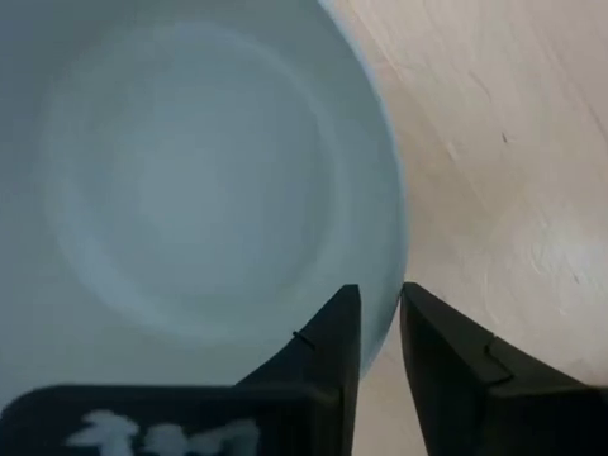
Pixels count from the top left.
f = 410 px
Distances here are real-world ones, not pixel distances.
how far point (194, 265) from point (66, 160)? Taking depth into account, point (194, 265) and point (66, 160) are 6.3 cm apart.
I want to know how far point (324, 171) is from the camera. In camera coordinates, point (324, 171) has a depth of 15.4 cm.
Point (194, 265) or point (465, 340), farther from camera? Between point (194, 265) and point (465, 340), the more distant from the lens is point (194, 265).
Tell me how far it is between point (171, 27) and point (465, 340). Point (465, 340) lies at a distance from point (171, 27) of about 13.9 cm.
